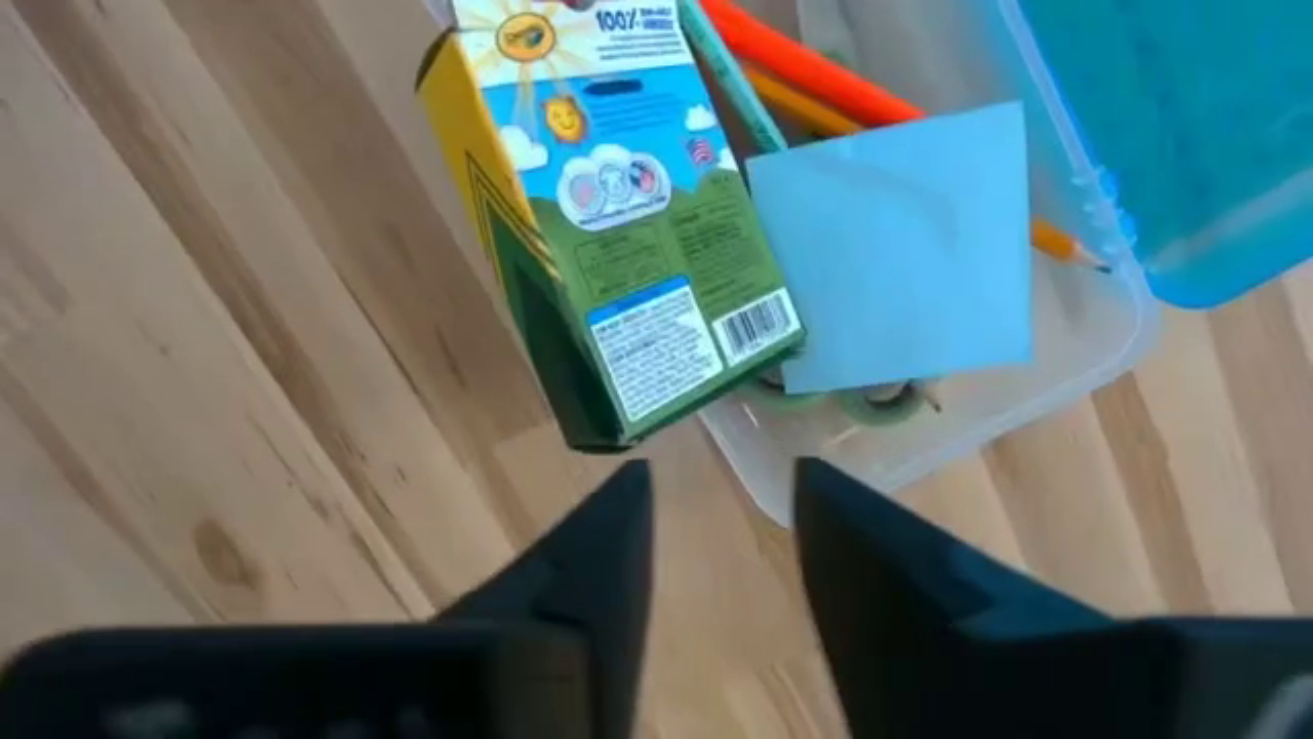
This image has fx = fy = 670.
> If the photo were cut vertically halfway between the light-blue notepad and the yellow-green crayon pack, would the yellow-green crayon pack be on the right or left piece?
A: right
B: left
B
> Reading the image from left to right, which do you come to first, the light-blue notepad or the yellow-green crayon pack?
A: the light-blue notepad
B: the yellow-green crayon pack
B
